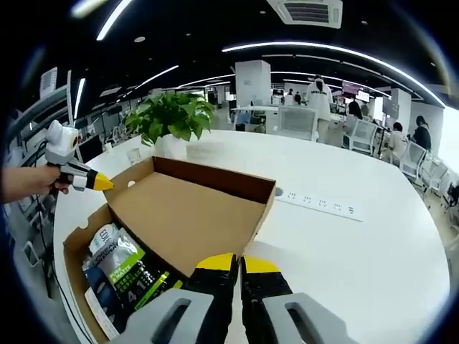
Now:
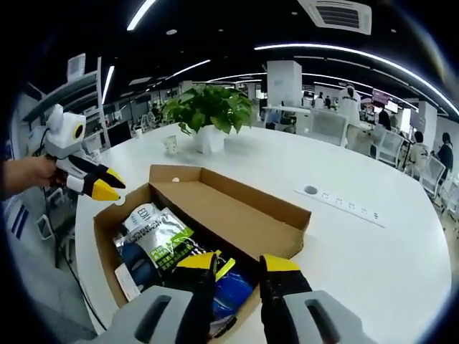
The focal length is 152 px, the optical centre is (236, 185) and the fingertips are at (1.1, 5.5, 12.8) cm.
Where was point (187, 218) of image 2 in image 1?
[137, 239]
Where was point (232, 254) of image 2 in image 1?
[177, 275]
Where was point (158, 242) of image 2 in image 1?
[115, 265]
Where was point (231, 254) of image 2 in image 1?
[177, 275]
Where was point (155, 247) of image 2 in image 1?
[113, 270]
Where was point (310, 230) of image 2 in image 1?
[274, 236]
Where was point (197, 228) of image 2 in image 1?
[146, 249]
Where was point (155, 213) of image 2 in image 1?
[114, 234]
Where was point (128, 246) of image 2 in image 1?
[92, 270]
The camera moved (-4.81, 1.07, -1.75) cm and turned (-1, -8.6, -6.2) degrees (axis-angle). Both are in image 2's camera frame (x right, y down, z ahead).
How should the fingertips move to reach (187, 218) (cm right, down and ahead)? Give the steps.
Same point in image 1: (137, 239)
Lens distortion: too large to triangulate
Depth by eye ~ 21.0 cm
Right of the camera ~ -7.2 cm
Down from the camera ~ 5.0 cm
From the fingertips = (right, down, depth) - fingertips = (-7.2, 5.0, 21.0) - (1.1, 5.5, 12.8) = (-8.3, -0.5, 8.2) cm
Between the fingers? no
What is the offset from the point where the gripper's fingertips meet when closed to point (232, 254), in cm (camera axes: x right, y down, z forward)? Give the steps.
Same point in image 1: (177, 275)
Lens distortion: too large to triangulate
Depth by eye ~ 16.9 cm
Right of the camera ~ -0.6 cm
Down from the camera ~ 8.3 cm
From the fingertips = (right, down, depth) - fingertips = (-0.6, 8.3, 16.9) - (1.1, 5.5, 12.8) = (-1.7, 2.8, 4.1) cm
Between the fingers? no
